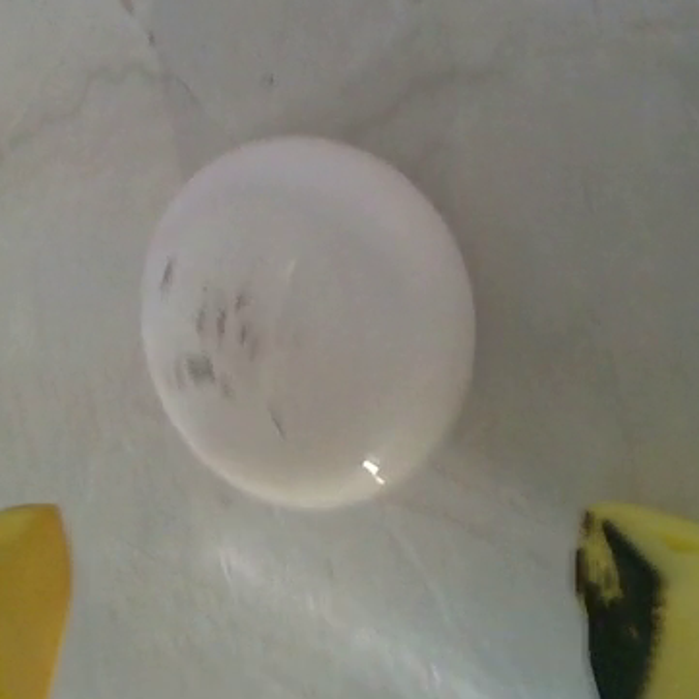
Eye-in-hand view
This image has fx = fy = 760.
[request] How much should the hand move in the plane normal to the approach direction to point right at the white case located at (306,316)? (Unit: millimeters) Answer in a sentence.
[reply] In the gripper's own frame, pointing the fingers straight at the white case located at (306,316) calls for a shift of 2 millimeters to the left and 25 millimeters up.
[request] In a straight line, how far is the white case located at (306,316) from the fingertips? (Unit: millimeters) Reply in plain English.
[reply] Straight-line range from the fingertips to the white case located at (306,316): 28 millimeters.
